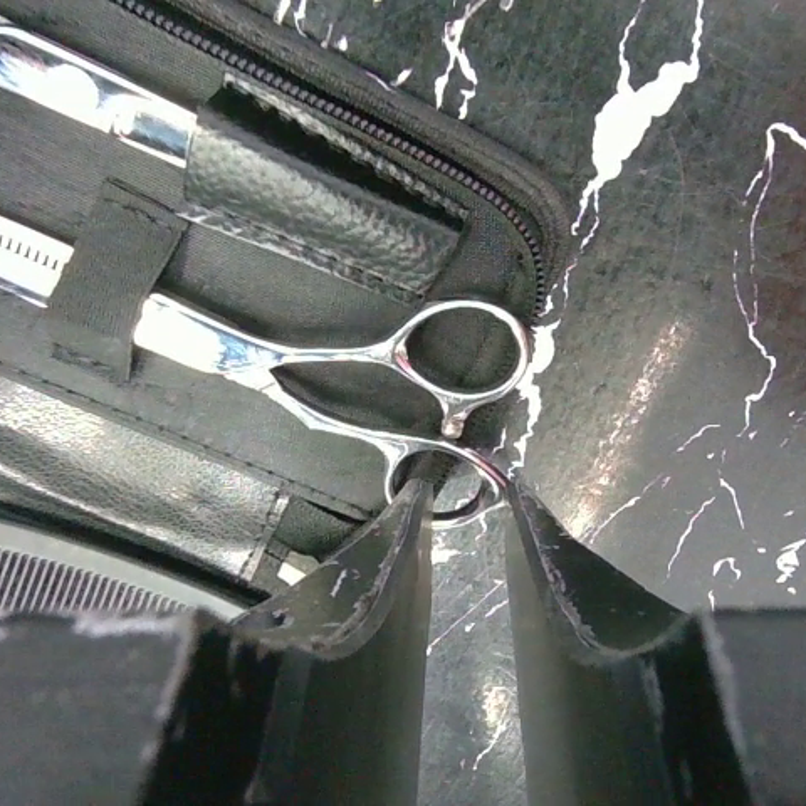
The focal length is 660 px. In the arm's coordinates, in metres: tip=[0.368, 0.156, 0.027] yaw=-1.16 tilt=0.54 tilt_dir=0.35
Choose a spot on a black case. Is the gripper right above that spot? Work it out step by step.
Black case: pixel (348, 205)
Where the gripper would land: (462, 470)
Gap right in the picture ≈ -0.023 m
Gap up in the picture ≈ 0.063 m
Picture right, in the arm's axes = (cos(yaw), sin(yaw)) = (cos(-1.16), sin(-1.16)) = (0.399, -0.917)
Picture up, in the arm's axes = (-sin(yaw), cos(yaw)) = (0.917, 0.399)
Move = gap right × picture right + gap up × picture up = -0.023 × (0.399, -0.917) + 0.063 × (0.917, 0.399) = (0.049, 0.046) m
Goal = tip + move = (0.368, 0.156) + (0.049, 0.046) = (0.417, 0.202) m
Length of the move = √(0.049² + 0.046²) = 0.067 m
Lined up (within 0.02 m)? 0.067 ≥ 0.02, so no
